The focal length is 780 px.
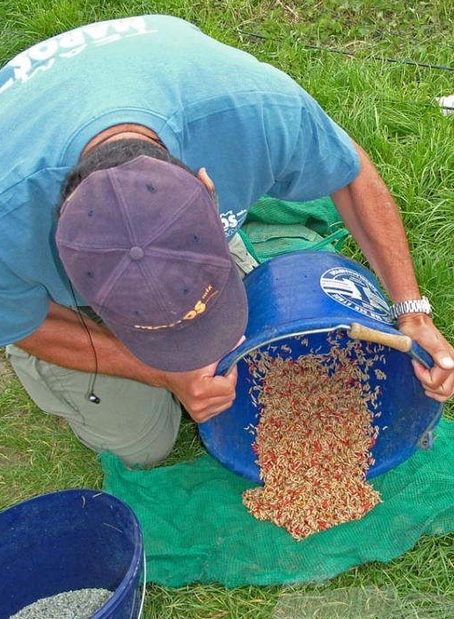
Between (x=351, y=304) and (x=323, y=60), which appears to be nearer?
(x=351, y=304)

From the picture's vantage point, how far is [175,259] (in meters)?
1.53

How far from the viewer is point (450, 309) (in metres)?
2.92

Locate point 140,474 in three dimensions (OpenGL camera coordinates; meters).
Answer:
(-0.31, -0.58, -2.73)

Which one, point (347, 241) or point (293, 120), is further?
point (347, 241)

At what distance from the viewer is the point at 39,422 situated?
300 cm

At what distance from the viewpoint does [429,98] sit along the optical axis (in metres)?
3.51

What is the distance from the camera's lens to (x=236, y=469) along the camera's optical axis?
2539mm

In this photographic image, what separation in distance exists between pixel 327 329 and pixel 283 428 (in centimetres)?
69

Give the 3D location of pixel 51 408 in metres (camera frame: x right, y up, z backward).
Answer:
(-0.62, -0.35, -2.73)

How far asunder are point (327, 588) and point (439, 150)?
6.00ft

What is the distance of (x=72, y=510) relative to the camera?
2309 millimetres

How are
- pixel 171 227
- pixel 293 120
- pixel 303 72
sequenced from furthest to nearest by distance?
pixel 303 72, pixel 293 120, pixel 171 227

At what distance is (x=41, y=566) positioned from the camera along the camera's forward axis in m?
2.42

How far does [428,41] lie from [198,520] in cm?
261

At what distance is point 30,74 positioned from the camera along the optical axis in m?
2.02

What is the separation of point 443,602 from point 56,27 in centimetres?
326

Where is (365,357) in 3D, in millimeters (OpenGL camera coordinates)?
(467, -162, -2624)

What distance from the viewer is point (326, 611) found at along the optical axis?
238cm

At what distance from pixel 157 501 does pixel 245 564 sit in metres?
0.39

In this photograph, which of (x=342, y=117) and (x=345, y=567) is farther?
(x=342, y=117)

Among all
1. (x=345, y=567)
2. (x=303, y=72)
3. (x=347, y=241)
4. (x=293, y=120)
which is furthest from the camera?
(x=303, y=72)

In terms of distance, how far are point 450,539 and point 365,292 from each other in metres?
0.86
